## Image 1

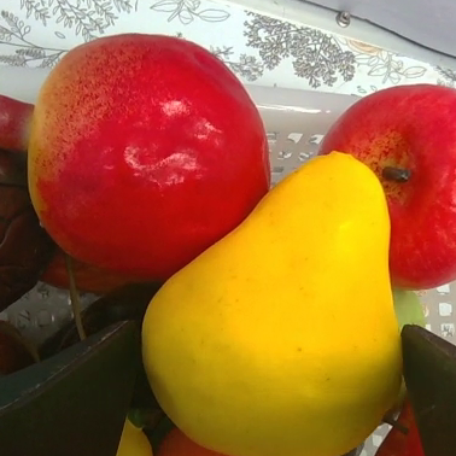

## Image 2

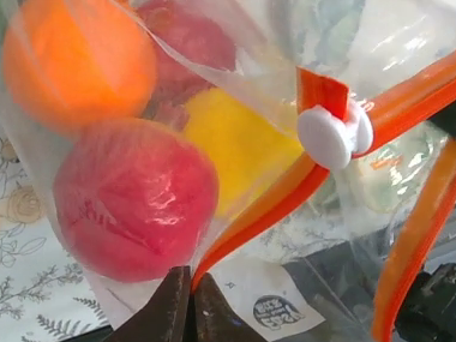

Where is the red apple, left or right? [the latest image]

Left.

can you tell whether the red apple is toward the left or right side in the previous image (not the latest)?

Right.

